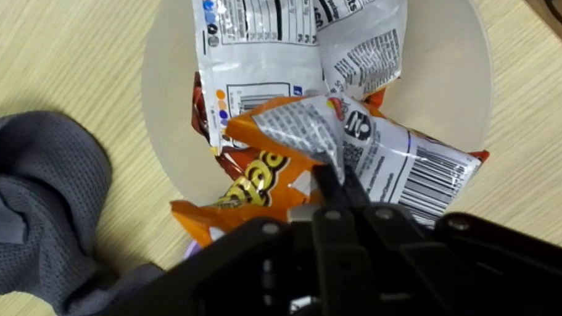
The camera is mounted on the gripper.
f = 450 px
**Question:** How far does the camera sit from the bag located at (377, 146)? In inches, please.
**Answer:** 7.2 in

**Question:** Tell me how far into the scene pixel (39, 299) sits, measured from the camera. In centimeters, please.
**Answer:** 46.2 cm

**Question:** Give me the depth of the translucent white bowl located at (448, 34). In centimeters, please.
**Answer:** 32.6 cm

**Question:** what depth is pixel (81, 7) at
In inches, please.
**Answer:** 13.7 in

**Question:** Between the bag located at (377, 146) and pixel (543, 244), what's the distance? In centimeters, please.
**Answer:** 7.6 cm

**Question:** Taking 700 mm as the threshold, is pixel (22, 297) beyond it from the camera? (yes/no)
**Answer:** no

